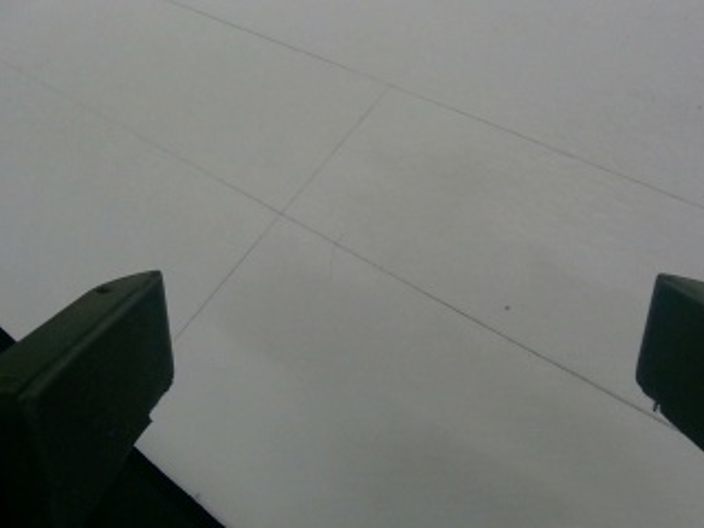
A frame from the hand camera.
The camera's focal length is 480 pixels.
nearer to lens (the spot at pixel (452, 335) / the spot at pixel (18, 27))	the spot at pixel (452, 335)
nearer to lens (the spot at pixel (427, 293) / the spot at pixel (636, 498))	the spot at pixel (636, 498)
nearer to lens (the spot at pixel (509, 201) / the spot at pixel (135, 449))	the spot at pixel (135, 449)
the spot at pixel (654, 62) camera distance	9 inches
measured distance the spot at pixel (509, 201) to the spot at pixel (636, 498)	5 inches
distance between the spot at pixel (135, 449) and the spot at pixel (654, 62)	12 inches
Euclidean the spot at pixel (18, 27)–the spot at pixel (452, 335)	13 inches
